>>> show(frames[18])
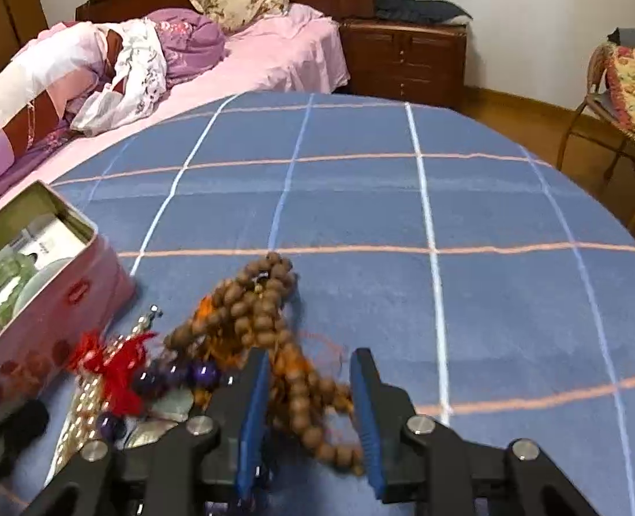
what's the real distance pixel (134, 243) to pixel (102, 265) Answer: 2.2 in
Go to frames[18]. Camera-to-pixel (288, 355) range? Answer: 5.3 in
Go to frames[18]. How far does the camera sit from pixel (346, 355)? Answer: 6.1 in
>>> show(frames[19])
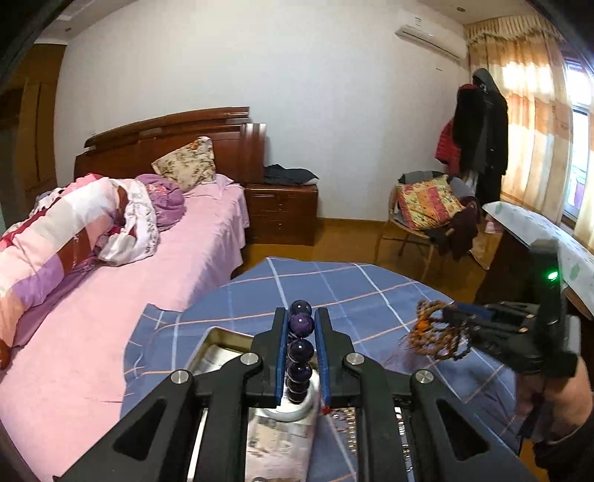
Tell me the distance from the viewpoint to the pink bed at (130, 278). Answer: 24.0 in
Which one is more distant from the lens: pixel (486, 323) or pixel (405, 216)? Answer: pixel (405, 216)
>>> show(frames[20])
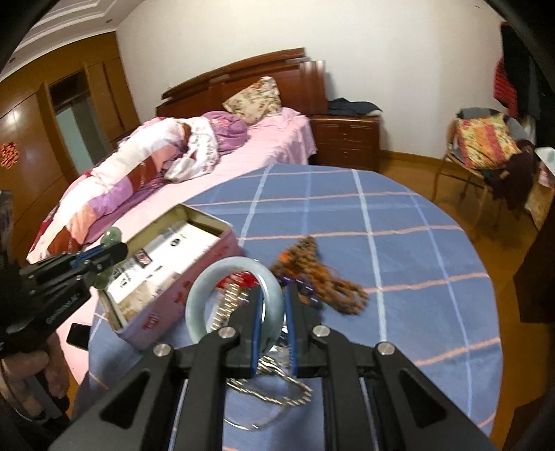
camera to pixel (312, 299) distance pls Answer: 8.0 in
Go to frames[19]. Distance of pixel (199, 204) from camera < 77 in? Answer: yep
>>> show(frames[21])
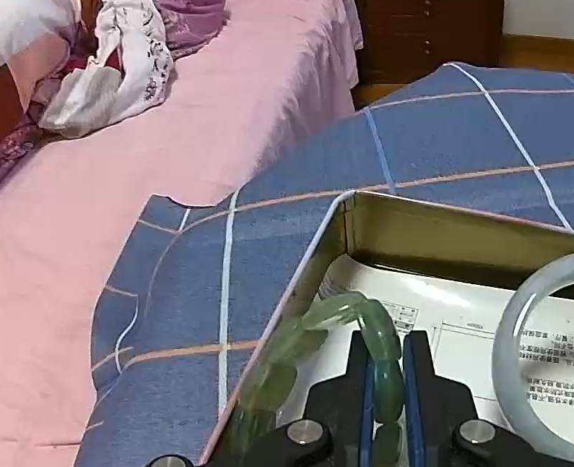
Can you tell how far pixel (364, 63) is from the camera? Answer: 59.8 in
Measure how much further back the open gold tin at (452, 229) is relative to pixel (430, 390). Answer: 3.4 in
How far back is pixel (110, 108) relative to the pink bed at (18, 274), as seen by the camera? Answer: 8.9 in
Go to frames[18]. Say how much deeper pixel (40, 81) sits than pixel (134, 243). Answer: 15.1 in
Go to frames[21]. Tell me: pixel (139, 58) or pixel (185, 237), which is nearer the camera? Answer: pixel (185, 237)
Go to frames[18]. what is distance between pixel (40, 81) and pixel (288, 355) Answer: 38.0 in
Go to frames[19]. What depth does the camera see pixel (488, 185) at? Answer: 51.5 in
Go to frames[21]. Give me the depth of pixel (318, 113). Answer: 35.0 in
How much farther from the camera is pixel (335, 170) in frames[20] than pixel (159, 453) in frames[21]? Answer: 9.5 in
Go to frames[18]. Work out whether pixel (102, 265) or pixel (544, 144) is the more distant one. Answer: pixel (544, 144)
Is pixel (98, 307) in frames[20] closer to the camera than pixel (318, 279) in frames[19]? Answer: yep
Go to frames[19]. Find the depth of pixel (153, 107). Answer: 54.9 in
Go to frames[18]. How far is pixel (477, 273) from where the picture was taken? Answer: 6.8 in
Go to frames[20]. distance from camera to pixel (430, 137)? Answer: 53.2 in
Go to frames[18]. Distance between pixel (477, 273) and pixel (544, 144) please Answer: 63.3 in
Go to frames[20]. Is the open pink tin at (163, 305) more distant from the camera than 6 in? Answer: yep
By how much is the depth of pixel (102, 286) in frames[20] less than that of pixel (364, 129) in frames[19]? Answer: 63.0 in
